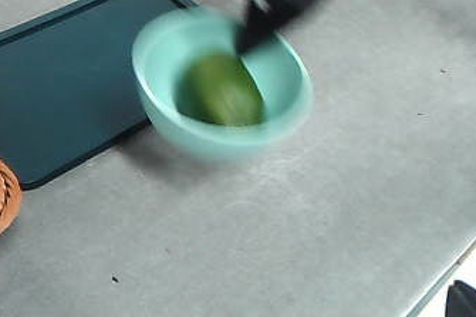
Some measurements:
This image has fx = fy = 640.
2 in: is the avocado at x=222, y=90 wider than that? Write 1 for yes and 0 for no. -> 1
